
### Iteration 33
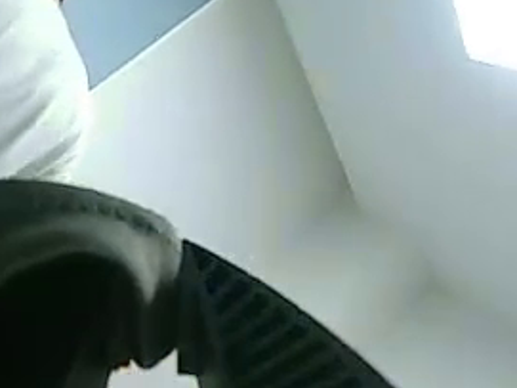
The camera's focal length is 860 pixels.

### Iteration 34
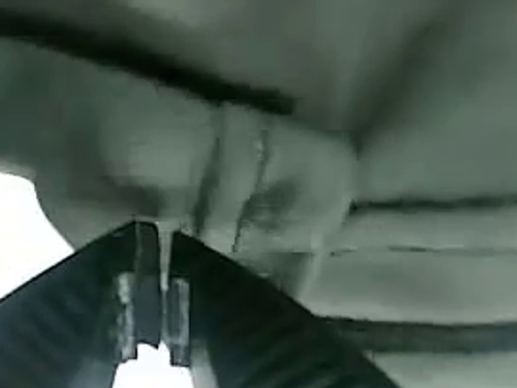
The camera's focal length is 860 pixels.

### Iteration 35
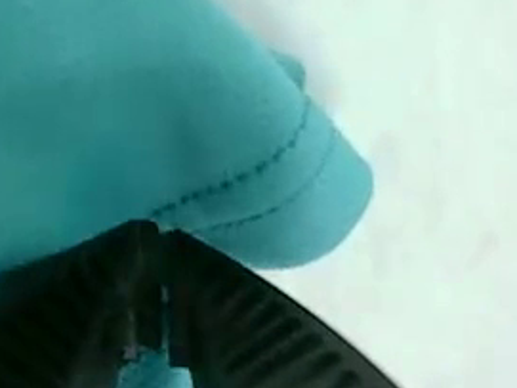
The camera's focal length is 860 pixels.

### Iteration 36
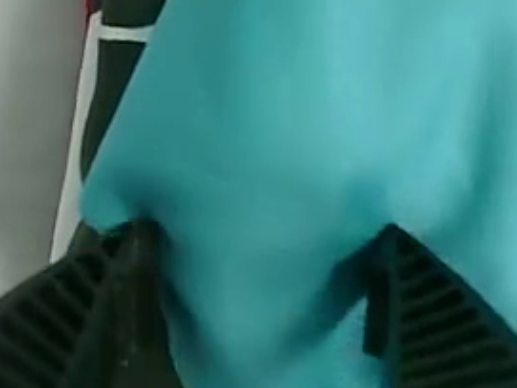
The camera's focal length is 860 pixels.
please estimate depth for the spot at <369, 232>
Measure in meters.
0.13 m
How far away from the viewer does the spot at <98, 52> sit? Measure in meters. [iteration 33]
2.97 m
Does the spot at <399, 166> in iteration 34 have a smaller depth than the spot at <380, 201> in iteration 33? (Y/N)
Y
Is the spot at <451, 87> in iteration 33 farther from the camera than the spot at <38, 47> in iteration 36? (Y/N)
Y
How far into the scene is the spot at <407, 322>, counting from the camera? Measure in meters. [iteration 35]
0.14 m
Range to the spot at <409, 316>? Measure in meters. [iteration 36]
0.11 m
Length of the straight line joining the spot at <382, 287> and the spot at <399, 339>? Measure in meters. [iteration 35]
0.01 m
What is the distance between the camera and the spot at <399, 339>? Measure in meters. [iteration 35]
0.14 m
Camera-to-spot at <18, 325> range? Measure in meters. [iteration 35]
0.11 m
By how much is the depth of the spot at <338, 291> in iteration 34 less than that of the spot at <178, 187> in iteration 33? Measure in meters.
3.24 m
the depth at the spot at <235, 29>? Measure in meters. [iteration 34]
0.13 m
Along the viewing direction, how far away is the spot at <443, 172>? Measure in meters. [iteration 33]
3.05 m
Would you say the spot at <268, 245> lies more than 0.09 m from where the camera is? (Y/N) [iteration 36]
Y
